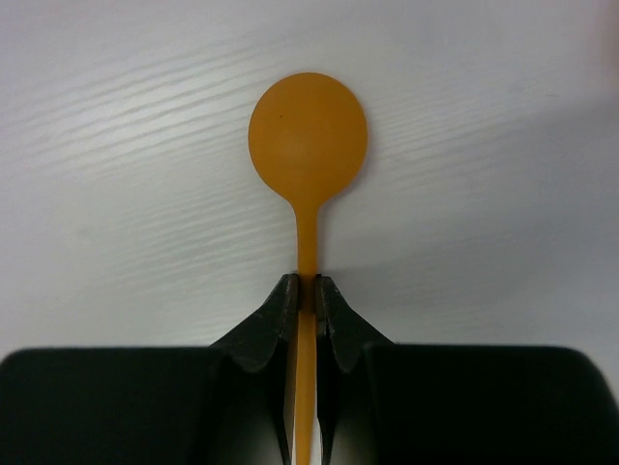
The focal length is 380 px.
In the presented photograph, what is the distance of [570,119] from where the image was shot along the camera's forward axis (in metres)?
0.130

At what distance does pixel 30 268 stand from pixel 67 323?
27 mm

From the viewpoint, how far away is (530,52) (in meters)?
0.126

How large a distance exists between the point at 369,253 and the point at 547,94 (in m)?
0.082

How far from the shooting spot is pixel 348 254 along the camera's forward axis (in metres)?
0.145

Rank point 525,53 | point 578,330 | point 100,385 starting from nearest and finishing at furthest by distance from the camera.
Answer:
1. point 100,385
2. point 525,53
3. point 578,330

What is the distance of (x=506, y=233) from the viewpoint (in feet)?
0.458

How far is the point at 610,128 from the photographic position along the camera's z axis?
0.129 m

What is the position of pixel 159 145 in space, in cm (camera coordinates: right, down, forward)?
(-5.5, -3.2, 14.1)

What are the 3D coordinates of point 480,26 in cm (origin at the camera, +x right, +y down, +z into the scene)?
(5.8, -6.8, 12.5)

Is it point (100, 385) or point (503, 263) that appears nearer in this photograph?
point (100, 385)

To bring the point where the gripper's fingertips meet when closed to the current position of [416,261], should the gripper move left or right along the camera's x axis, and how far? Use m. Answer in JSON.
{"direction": "right", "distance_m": 0.042}

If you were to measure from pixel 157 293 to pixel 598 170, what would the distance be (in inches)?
6.75

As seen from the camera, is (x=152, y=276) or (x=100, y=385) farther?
(x=152, y=276)

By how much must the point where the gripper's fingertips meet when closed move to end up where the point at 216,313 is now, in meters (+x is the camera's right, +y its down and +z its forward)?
(-0.037, 0.013, 0.006)

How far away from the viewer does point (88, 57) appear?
13.5 cm

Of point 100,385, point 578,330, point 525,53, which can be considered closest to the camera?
point 100,385

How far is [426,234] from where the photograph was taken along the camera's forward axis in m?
0.142

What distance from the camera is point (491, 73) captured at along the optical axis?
0.420 feet

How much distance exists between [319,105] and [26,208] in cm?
12.3

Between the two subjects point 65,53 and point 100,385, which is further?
point 65,53

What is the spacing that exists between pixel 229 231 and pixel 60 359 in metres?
0.114

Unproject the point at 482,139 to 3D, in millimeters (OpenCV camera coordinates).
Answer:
(62, -32, 133)

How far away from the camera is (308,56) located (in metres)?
0.131

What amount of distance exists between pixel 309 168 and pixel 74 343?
0.127m

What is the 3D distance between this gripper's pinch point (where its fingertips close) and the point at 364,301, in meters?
0.024

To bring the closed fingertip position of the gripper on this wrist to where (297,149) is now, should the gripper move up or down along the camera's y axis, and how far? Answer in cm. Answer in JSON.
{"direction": "up", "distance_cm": 4.8}
